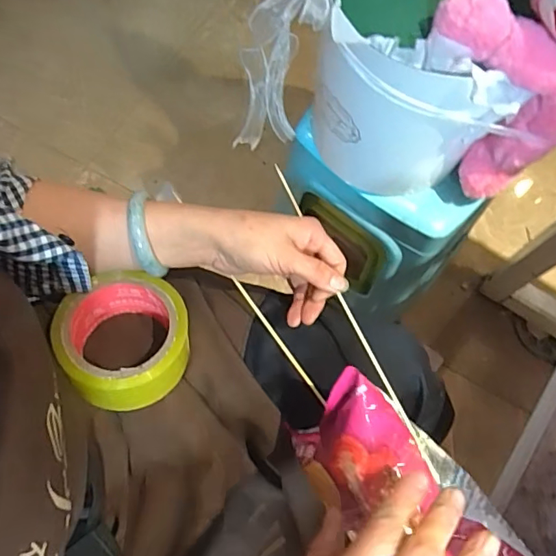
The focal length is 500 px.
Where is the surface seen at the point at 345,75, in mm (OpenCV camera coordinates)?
(70, -209, 505)

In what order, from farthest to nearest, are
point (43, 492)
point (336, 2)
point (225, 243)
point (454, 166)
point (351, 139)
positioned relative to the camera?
point (454, 166) → point (351, 139) → point (336, 2) → point (225, 243) → point (43, 492)

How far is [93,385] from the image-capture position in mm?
367

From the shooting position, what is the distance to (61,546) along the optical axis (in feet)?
0.894

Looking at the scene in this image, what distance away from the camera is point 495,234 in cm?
113.3

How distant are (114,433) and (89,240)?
0.163 m

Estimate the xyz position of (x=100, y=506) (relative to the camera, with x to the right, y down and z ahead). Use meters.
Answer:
(-0.133, 0.171, 0.377)

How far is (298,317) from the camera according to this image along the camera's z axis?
15.96 inches

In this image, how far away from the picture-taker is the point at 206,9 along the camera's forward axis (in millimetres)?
1272

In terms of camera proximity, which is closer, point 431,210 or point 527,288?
point 431,210

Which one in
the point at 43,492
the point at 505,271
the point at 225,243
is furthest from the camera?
the point at 505,271

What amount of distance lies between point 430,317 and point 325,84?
0.707 m

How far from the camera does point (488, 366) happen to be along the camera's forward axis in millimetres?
1037

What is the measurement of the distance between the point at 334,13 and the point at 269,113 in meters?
0.195

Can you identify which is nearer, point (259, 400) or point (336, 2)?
point (259, 400)

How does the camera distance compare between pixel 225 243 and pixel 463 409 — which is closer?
pixel 225 243

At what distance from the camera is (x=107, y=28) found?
1.311m

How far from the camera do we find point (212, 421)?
16.56 inches

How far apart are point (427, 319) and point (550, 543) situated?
74.2 centimetres

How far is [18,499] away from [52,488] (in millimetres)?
25

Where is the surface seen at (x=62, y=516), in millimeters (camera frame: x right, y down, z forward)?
(-118, 131, 277)

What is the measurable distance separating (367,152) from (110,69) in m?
0.950

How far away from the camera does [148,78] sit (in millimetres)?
1258
